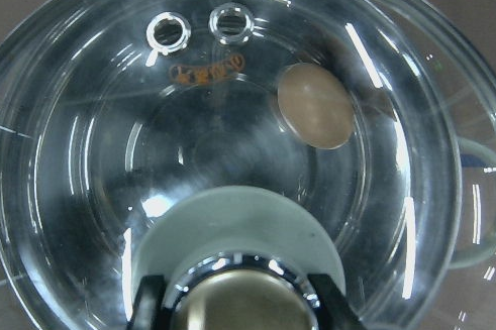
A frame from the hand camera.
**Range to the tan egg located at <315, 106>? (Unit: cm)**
Estimated at 26.6 cm.

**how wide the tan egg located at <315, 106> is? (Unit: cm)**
It's about 5.2 cm across.

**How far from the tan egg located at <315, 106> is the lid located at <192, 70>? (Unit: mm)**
Just about 73 mm.

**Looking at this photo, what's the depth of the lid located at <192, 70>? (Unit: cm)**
Roughly 26.9 cm from the viewpoint.

